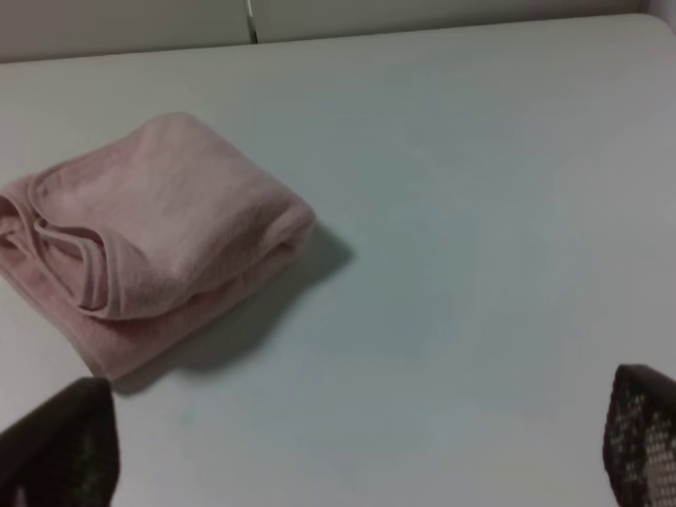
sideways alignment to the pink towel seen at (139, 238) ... Left: 13.6 centimetres.
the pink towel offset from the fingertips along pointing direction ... 30.4 centimetres.
